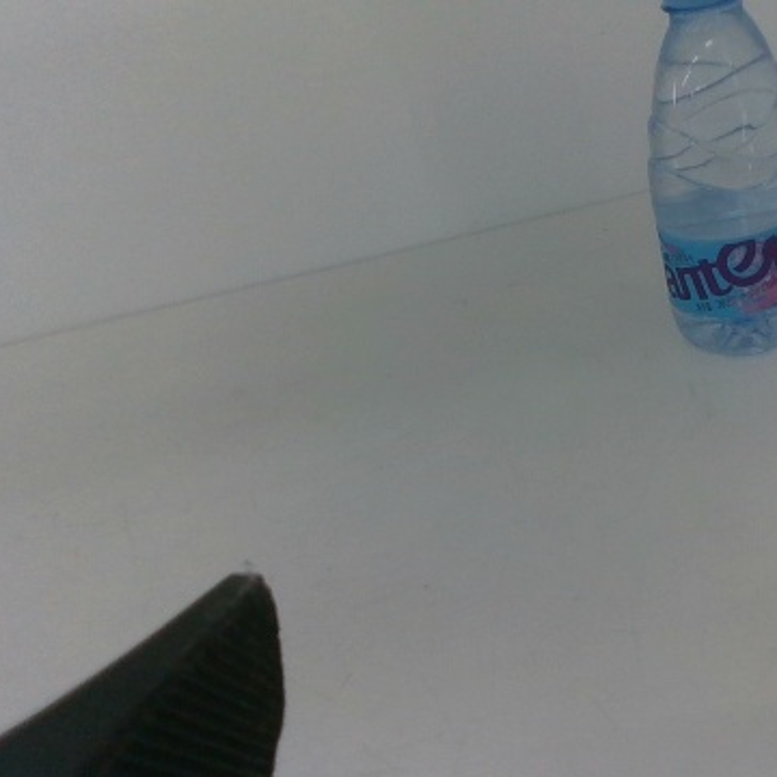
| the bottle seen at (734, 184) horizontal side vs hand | right |
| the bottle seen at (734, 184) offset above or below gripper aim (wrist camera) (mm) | up: 15 |
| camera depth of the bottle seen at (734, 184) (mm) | 395 |
